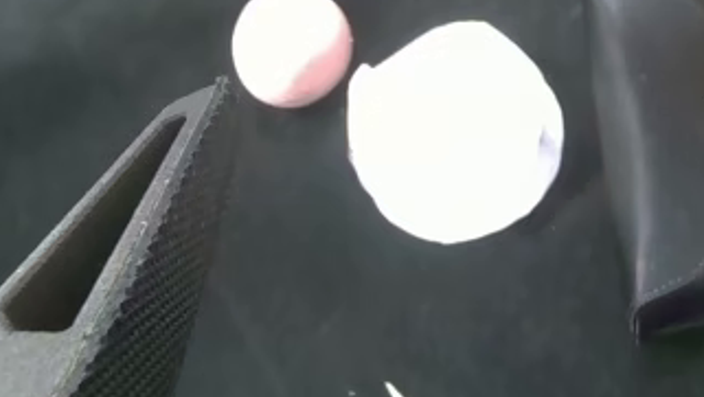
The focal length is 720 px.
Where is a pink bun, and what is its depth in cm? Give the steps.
Pixel: (290, 44)
Edges: (231, 47), (352, 47)
Size in the image = 352 - 231 = 121 px
Real size ≈ 6.7 cm
Distance = focal length * real size / size in the image = 720 * 6.7 / 121 = 39.9 cm
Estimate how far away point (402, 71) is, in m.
0.359
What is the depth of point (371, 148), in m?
0.344
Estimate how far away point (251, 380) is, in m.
0.343
